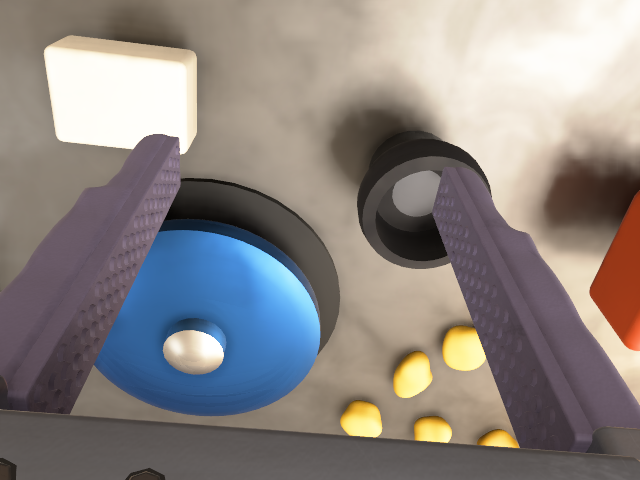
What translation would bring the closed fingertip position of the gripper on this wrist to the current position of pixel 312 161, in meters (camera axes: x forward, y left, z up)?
(0.176, 0.002, 0.031)

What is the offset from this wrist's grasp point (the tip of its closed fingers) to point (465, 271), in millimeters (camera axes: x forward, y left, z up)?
(-31, -40, -28)

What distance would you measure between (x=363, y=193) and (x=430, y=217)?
2.25 inches

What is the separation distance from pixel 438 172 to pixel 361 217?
0.056 m

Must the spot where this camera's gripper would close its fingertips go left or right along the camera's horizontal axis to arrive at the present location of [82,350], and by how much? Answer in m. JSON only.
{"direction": "left", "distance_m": 0.040}

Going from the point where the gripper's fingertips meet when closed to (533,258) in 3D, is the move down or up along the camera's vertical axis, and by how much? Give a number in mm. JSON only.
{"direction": "down", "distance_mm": 25}

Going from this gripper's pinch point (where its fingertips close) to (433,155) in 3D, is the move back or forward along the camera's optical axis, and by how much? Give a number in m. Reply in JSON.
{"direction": "forward", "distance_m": 0.111}

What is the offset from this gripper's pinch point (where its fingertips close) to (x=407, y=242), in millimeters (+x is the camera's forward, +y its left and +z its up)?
(159, -57, -22)

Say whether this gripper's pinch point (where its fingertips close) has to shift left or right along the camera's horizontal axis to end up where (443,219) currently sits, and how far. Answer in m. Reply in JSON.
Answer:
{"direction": "right", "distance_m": 0.040}

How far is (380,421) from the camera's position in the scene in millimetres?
454

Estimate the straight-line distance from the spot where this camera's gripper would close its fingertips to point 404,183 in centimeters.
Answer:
15.9

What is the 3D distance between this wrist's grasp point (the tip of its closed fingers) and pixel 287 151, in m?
0.177

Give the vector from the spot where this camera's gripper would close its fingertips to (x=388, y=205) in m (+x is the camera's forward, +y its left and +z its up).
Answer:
(0.157, -0.045, 0.001)

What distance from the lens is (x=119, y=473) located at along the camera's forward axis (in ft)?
0.183

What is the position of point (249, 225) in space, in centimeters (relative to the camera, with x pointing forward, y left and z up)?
(36.1, 4.8, 1.0)

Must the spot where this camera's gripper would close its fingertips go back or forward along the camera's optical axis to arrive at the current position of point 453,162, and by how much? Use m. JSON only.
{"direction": "forward", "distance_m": 0.111}

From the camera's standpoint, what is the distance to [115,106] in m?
0.273

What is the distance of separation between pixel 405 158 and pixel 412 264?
0.218ft

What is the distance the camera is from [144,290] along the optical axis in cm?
33.8

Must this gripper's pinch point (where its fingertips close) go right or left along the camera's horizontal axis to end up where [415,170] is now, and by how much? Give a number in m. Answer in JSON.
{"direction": "right", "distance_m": 0.053}
